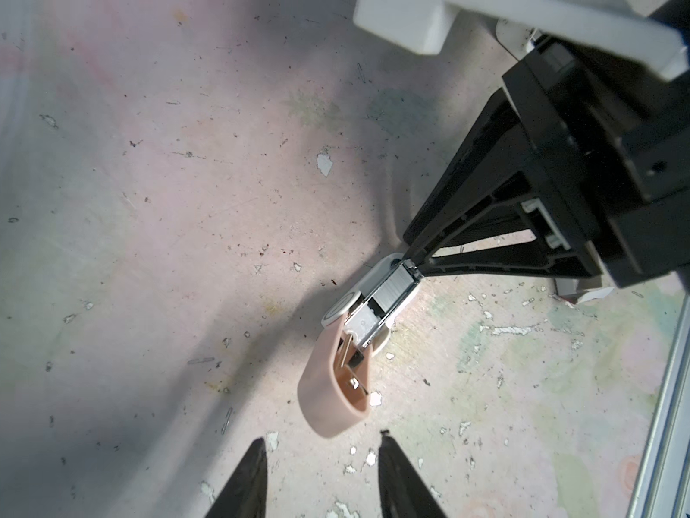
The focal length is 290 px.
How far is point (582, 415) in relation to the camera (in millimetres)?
213

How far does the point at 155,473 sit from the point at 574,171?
0.202 m

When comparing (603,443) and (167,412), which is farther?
(603,443)

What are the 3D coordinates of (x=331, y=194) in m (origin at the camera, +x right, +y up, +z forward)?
(-0.009, 0.034, 0.175)

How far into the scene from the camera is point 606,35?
0.086 meters

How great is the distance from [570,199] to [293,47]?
16.4 centimetres

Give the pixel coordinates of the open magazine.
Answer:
[384,300]

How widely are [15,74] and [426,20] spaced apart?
184 millimetres

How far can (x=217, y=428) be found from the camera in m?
0.135

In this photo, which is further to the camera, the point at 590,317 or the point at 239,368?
the point at 590,317

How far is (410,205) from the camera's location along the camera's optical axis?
19.1cm

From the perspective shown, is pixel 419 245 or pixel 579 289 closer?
pixel 419 245

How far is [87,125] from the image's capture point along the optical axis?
5.44 inches

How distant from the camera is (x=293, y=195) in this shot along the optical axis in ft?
0.548

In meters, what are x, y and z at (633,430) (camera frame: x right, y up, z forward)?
(0.215, -0.120, 0.227)

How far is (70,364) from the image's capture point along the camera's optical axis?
119 mm

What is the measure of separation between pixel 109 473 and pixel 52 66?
183mm

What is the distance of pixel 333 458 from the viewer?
0.496ft
